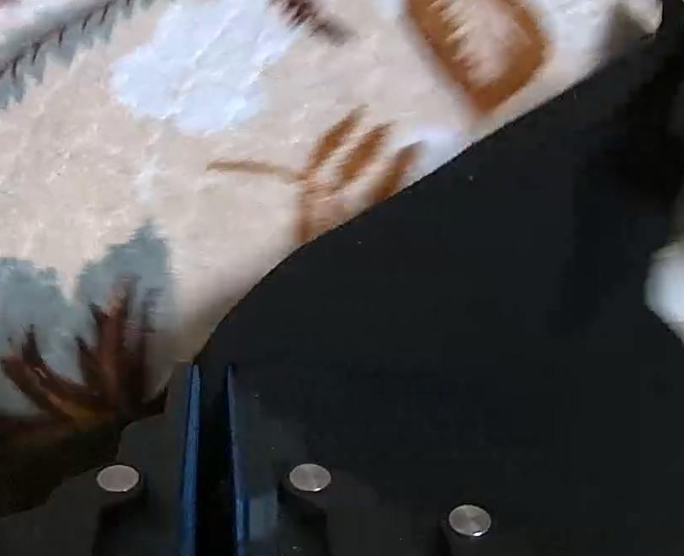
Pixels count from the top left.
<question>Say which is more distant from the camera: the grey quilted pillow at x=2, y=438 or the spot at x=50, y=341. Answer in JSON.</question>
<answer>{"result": null}</answer>
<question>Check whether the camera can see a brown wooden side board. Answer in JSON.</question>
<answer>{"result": false}</answer>
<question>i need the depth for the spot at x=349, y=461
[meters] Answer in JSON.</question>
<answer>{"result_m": 0.136}</answer>
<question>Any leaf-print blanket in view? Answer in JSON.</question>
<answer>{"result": true}</answer>
